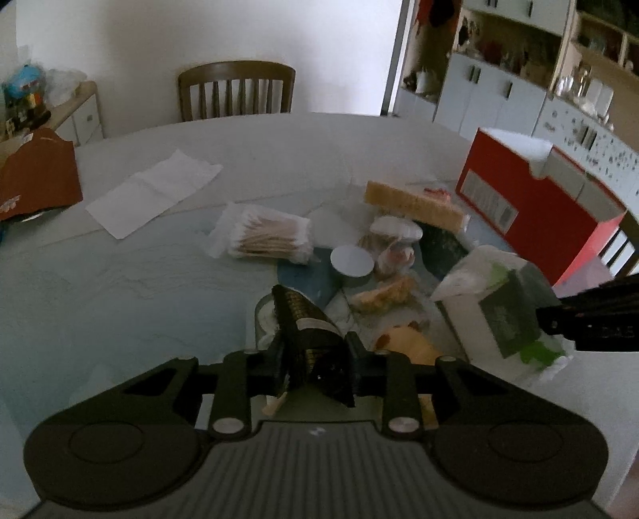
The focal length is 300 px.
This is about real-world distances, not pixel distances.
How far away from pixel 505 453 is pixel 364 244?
0.856ft

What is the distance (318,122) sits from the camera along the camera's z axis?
0.531 m

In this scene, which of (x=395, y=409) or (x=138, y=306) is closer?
(x=395, y=409)

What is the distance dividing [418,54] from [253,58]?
2364 millimetres

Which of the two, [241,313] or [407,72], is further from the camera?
[407,72]

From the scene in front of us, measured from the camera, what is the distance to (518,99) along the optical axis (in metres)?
1.530

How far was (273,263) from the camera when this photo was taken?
0.873 feet

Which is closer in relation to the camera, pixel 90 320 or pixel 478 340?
pixel 478 340

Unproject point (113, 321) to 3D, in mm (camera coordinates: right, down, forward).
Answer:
(-166, 46, 201)

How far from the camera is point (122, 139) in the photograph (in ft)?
1.417

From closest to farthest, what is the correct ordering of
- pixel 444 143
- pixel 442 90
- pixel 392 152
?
pixel 392 152, pixel 444 143, pixel 442 90

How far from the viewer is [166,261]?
0.251 metres

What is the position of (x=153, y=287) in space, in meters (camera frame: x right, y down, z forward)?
(-0.140, 0.018, 0.230)

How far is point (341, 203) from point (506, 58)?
2.658 metres

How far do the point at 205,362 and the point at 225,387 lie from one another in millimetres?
132

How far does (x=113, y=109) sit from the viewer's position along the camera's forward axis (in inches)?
33.46

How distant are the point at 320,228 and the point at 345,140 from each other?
24.9 cm

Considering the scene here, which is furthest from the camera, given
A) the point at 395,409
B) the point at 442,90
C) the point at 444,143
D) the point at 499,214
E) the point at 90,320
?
the point at 442,90

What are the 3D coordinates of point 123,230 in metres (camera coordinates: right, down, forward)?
(-0.208, -0.038, 0.272)

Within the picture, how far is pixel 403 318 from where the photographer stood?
239 millimetres

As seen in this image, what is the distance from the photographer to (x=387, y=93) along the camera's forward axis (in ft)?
9.126

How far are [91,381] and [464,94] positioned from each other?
108.19 inches

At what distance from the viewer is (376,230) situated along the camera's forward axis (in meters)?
0.283
